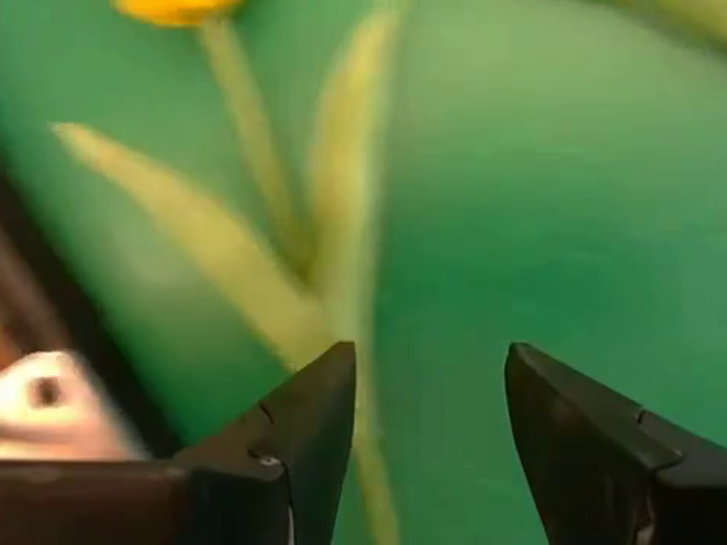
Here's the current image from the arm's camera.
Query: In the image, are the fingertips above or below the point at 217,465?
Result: above
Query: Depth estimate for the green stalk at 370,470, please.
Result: approximately 0.148 m
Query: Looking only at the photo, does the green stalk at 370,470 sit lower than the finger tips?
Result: yes
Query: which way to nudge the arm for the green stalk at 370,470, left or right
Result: left
